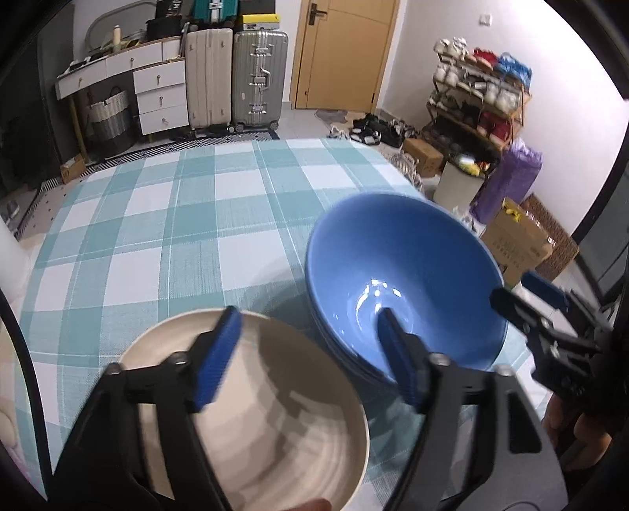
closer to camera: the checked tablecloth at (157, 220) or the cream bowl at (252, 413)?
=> cream bowl
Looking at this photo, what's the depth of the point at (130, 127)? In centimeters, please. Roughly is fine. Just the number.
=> 125
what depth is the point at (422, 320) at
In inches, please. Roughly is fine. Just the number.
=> 9
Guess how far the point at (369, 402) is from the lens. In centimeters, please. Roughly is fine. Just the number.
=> 18
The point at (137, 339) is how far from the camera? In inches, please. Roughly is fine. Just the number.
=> 6
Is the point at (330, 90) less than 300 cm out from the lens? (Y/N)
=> Y.
